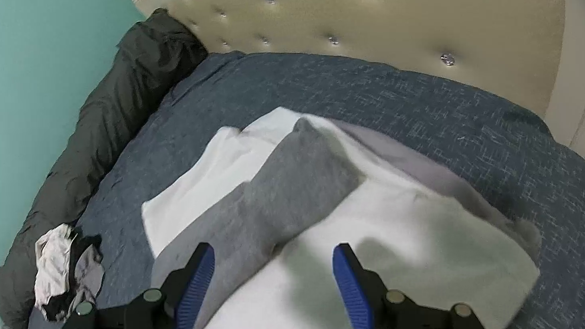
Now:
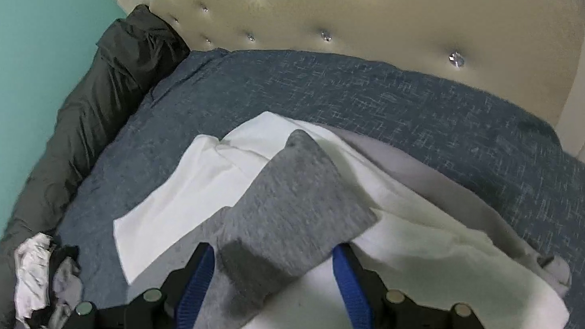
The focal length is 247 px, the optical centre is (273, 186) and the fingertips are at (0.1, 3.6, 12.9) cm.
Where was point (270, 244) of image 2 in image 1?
[279, 204]
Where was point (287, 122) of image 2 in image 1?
[296, 115]
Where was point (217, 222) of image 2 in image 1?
[238, 192]
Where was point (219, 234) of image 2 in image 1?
[240, 201]
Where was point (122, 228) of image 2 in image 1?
[150, 210]
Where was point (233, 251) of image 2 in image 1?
[250, 211]
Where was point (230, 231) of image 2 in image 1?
[249, 197]
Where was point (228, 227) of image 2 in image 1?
[247, 194]
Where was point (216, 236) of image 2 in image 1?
[238, 203]
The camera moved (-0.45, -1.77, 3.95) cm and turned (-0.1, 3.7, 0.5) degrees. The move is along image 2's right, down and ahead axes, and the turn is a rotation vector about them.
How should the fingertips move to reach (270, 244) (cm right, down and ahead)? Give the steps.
Match in image 1: (279, 204)
Lens distortion: small
With the camera's turn undone = (279, 204) rotated by (0.1, -3.7, -0.5) degrees = (263, 204)
Disparity in y = 204 - 244 = -40 px
Pixels from centre = 204 - 186 = 18 px
Depth = (focal length * move down - pixels from centre * move ahead) / disparity = (247 * (-1.77) - 18 * 3.95) / (-40) = (-437.19 - 71.1) / (-40) = -508.29 / (-40) = 12.7 cm
Right of the camera = (x - centre x) * depth / focal length = (270 - 273) * 12.7 / 247 = -0.2 cm
Down from the camera = (y - centre y) * depth / focal length = (244 - 186) * 12.7 / 247 = 3.0 cm
Offset = (right, down, depth) - fingertips = (-0.2, 3.0, 12.7) - (0.1, 3.6, 12.9) = (-0.3, -0.6, -0.2) cm
Between the fingers? yes
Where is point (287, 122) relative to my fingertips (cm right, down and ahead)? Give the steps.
Match in image 1: (296, 115)
Lens distortion: small
With the camera's turn undone = (296, 115) rotated by (0.1, -3.7, -0.5) degrees = (279, 115)
Disparity in x = 279 - 287 = -8 px, too small to triangulate
Estimated depth ≈ 18.5 cm
Right of the camera = (x - centre x) * depth / focal length = (287 - 273) * 18.5 / 247 = 1.0 cm
Down from the camera = (y - centre y) * depth / focal length = (122 - 186) * 18.5 / 247 = -4.8 cm
Offset = (right, down, depth) - fingertips = (1.0, -4.8, 18.5) - (0.1, 3.6, 12.9) = (0.9, -8.4, 5.6) cm
Between the fingers? no
